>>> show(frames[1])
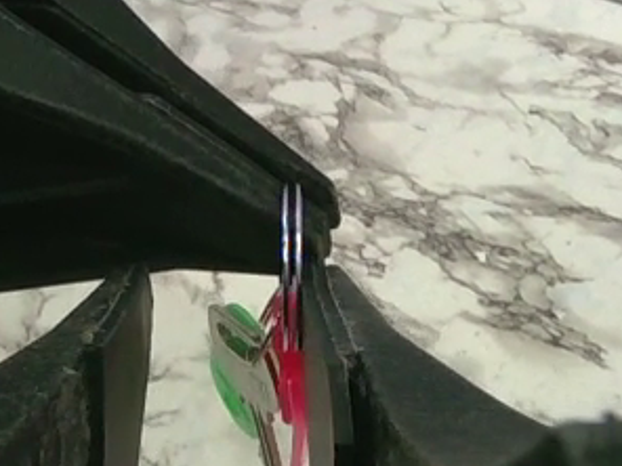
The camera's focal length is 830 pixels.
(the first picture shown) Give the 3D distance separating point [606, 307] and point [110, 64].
It comes to 35.2 cm.
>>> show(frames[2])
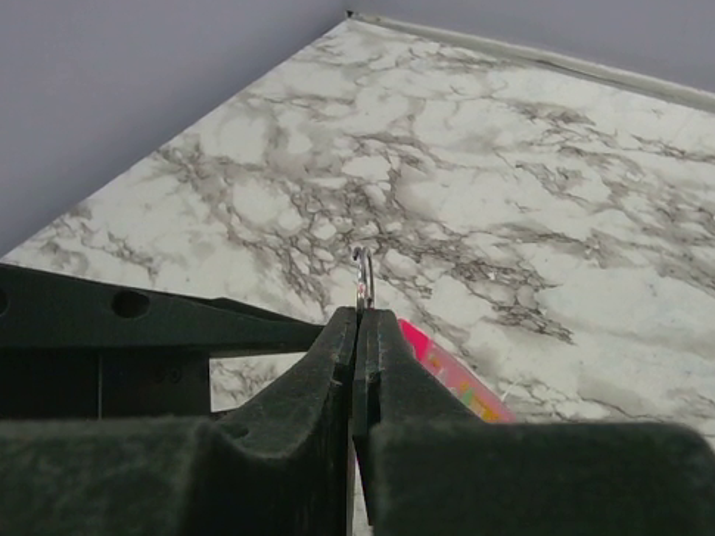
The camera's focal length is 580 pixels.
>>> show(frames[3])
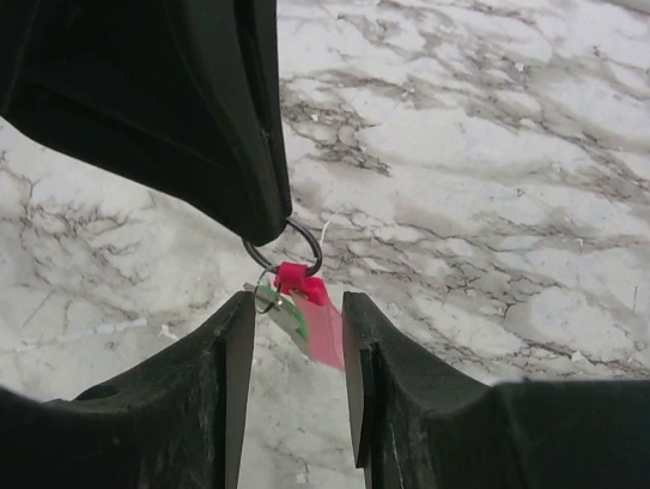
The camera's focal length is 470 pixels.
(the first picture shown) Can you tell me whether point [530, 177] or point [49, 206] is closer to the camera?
It looks like point [49, 206] is nearer.
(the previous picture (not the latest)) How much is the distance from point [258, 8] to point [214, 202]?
33.5 cm
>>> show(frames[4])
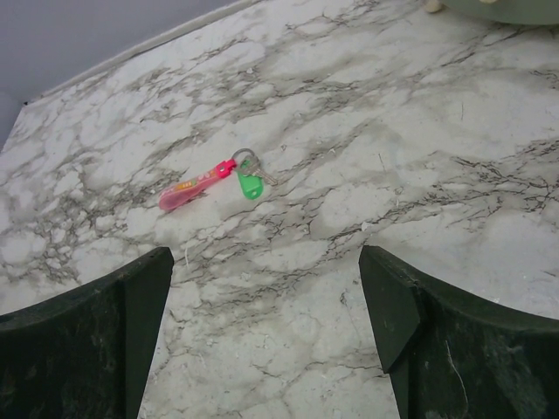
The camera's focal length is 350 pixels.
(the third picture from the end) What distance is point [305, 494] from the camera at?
4.9 cm, roughly.
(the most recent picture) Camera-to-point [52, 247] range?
It's roughly 48.5 cm from the lens.
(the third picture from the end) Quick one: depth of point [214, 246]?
Approximately 59.2 cm.
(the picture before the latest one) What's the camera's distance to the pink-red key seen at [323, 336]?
Estimated at 20.7 cm.
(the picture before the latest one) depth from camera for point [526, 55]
Roughly 45.7 cm.
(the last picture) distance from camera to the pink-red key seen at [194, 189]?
Depth: 40.0 cm.
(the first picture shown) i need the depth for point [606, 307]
43.2 cm from the camera.
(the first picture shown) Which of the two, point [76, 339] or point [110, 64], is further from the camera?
Point [110, 64] is further.
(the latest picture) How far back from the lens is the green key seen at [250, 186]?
37.3 cm from the camera.
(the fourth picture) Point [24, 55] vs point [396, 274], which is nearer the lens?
I'd say point [396, 274].
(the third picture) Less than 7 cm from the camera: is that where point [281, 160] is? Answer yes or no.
no
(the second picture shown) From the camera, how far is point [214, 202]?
Approximately 63.9 cm.
